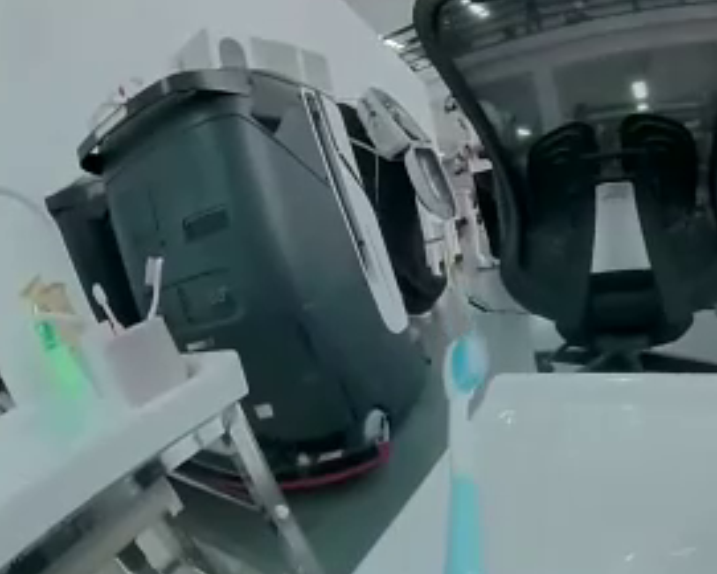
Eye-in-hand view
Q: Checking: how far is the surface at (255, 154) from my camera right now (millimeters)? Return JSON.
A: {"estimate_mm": 913}
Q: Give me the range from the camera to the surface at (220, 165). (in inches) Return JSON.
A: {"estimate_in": 35.3}
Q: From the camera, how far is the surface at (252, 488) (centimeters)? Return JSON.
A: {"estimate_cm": 51.8}
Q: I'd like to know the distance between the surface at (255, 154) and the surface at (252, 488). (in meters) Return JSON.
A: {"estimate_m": 0.686}
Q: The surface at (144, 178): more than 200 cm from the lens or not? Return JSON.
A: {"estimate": false}
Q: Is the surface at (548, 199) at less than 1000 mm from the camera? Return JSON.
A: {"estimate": true}
